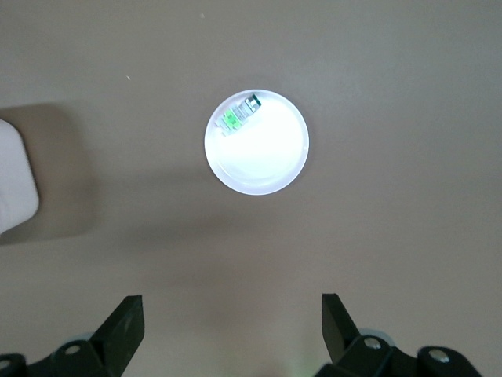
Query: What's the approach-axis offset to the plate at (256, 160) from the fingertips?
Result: 39.7 cm
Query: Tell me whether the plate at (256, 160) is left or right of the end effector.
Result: Right
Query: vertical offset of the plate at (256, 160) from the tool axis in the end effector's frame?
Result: 6.7 cm up
